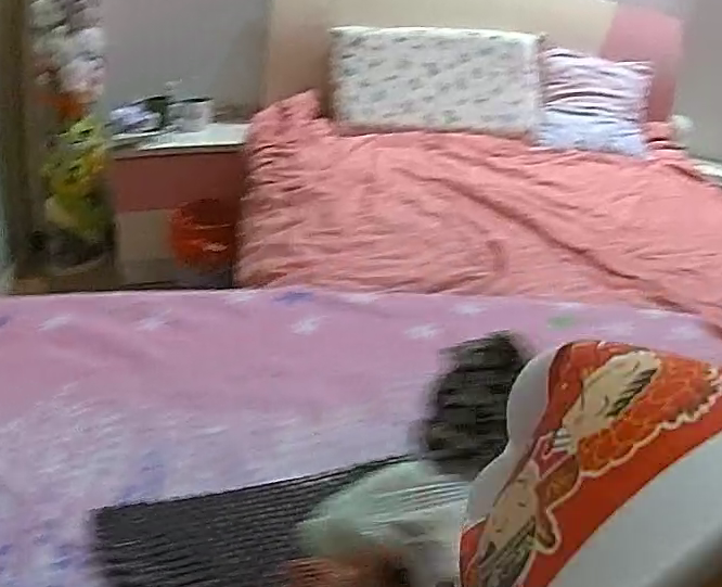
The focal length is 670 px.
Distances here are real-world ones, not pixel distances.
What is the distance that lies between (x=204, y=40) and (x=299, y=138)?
2.095 feet

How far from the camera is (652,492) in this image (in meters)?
0.072

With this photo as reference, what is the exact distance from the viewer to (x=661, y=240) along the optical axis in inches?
58.55

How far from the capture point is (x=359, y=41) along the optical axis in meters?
2.006

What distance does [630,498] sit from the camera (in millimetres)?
74

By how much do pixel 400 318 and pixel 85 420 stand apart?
0.228 meters

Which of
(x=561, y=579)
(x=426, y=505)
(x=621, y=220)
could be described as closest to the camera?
(x=561, y=579)

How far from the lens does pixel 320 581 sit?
229 millimetres

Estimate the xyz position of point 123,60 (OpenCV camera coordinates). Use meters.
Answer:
(-0.821, -0.820, 2.084)

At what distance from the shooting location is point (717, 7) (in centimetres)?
224.8

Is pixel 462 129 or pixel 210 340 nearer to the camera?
pixel 210 340

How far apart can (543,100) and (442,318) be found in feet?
6.150

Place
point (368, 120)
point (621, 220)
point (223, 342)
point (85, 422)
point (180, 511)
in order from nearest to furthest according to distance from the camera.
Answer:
point (180, 511)
point (85, 422)
point (223, 342)
point (621, 220)
point (368, 120)

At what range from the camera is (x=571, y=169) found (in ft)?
6.197

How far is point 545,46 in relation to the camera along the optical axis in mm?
2174

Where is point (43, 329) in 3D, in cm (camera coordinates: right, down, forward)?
(-22.7, 1.5, 44.0)

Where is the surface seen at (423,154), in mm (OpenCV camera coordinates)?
(164, -392, 1843)

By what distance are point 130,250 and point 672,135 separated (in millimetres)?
1945

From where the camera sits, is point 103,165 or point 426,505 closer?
point 426,505

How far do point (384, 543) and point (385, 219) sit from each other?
3.793 ft

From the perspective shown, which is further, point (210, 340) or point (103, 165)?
point (103, 165)

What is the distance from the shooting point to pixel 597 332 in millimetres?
483

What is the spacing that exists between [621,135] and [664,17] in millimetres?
574
